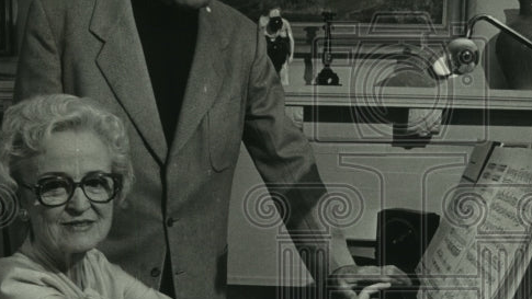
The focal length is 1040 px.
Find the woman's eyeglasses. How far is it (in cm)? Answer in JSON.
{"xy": [69, 186], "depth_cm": 165.2}
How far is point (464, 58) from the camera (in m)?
1.804
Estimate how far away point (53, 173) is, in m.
1.661
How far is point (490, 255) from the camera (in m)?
1.633
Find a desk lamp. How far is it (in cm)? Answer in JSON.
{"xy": [471, 54], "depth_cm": 180.5}
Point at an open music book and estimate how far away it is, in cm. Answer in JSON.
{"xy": [499, 248], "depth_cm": 162.0}
